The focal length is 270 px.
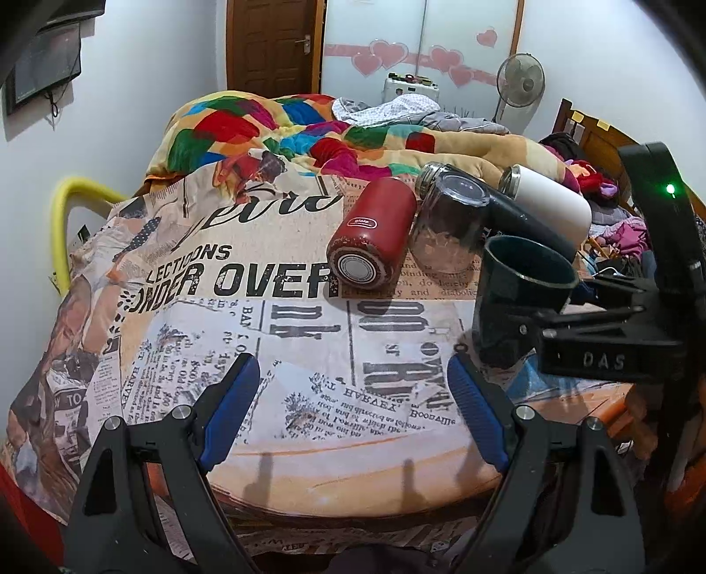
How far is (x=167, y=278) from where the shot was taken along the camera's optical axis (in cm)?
26.7

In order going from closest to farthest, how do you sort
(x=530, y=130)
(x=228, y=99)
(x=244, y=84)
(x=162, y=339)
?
(x=162, y=339) < (x=228, y=99) < (x=530, y=130) < (x=244, y=84)

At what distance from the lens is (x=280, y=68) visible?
1.824m

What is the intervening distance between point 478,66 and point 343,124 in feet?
5.520

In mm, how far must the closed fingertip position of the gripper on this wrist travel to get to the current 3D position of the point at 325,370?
67

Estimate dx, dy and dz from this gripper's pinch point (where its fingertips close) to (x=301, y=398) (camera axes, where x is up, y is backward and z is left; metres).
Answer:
(-0.043, -0.043, 0.035)

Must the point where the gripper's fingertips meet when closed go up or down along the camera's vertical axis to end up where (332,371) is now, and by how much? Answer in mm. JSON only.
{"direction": "down", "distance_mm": 28}

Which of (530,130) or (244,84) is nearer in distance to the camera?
(530,130)

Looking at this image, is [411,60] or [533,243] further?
[411,60]

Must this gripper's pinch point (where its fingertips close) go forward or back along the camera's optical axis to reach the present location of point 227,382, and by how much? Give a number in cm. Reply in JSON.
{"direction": "back", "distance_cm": 4.4}

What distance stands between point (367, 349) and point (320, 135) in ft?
2.185

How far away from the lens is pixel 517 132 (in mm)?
1537

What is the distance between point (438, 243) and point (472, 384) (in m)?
0.169

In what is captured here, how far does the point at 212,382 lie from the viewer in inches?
6.83

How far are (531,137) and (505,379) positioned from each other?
2.003 m

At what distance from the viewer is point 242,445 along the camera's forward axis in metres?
0.147

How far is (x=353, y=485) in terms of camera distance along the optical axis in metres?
0.136

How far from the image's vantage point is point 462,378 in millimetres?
97

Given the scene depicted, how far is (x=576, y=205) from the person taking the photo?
249 mm

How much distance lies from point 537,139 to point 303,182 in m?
1.812

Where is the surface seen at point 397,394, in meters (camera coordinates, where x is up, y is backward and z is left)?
(-0.077, -0.179, -0.031)

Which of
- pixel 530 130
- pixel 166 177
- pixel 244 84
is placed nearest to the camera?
pixel 166 177

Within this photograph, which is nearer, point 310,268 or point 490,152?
point 310,268

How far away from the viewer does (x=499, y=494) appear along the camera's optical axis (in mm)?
43

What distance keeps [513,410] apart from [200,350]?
211 millimetres

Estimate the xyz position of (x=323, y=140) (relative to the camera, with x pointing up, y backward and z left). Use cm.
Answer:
(36.5, -61.9, 7.7)

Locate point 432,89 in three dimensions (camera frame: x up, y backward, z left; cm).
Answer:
(122.9, -133.9, -50.0)
